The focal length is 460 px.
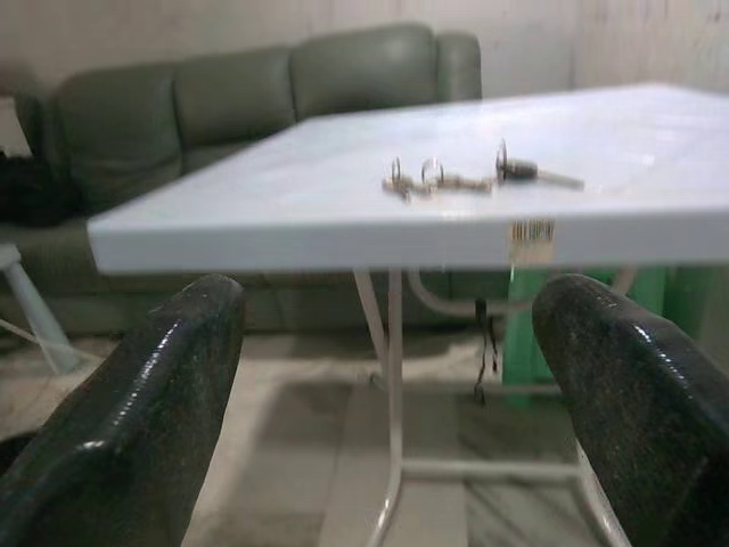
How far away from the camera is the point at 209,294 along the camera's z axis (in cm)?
8.8

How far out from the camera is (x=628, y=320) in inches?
2.92

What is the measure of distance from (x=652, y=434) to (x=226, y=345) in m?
0.069

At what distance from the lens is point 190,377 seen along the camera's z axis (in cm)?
7.0

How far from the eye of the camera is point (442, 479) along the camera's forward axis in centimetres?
94.5

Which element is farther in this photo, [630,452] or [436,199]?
[436,199]

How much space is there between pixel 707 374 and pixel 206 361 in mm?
73

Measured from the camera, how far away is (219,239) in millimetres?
392

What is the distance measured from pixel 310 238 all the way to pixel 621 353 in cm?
31.3

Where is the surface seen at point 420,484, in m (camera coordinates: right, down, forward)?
(0.109, 0.443, 0.938)

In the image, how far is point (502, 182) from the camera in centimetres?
39.7

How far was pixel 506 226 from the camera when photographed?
0.332 meters

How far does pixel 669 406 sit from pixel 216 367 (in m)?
0.069

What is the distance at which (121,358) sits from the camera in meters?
0.066

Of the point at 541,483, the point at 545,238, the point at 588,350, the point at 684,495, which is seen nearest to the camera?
the point at 684,495

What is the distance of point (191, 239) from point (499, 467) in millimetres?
701

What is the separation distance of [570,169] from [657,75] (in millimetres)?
893

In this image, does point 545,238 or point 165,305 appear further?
point 545,238

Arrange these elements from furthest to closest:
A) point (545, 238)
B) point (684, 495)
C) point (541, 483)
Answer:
point (541, 483)
point (545, 238)
point (684, 495)

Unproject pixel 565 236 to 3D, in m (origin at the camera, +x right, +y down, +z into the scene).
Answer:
(0.141, -0.021, 0.329)

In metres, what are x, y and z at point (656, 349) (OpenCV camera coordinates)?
(0.042, 0.012, 0.067)

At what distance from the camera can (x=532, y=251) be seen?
336 millimetres

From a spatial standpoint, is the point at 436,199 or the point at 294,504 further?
the point at 294,504
